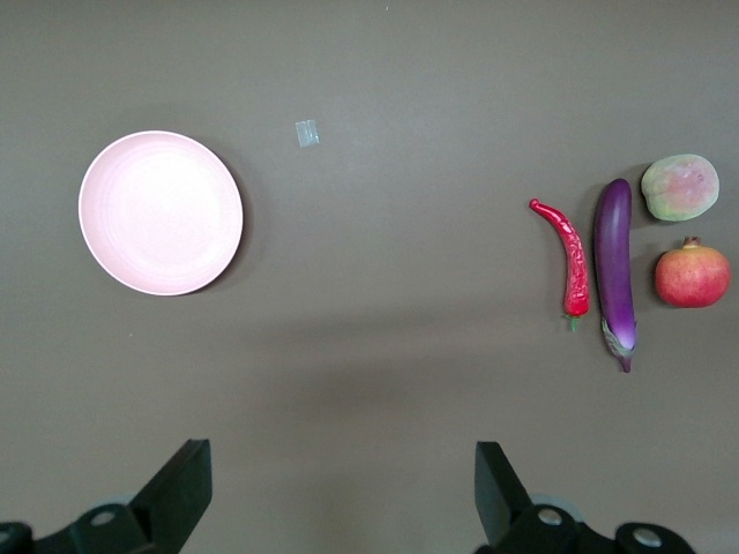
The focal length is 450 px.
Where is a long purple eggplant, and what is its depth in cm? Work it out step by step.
Position in the image: (614, 207)
Edges: (611, 183), (617, 358)
Span in the image = sqrt((617 - 611)^2 + (358 - 183)^2) = 175 px
Real span ≈ 22.4 cm
Distance = focal length * real span / span in the image = 450 * 22.4 / 175 = 57.6 cm
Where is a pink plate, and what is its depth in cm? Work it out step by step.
Position in the image: (159, 201)
Edges: (100, 153), (219, 272)
Span in the image = sqrt((219 - 100)^2 + (272 - 153)^2) = 168 px
Real span ≈ 20.0 cm
Distance = focal length * real span / span in the image = 450 * 20.0 / 168 = 53.6 cm
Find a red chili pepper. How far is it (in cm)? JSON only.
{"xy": [579, 293], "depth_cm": 56.1}
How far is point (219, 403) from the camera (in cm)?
60.0
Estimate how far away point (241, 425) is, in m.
0.605
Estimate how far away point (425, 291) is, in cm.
58.1
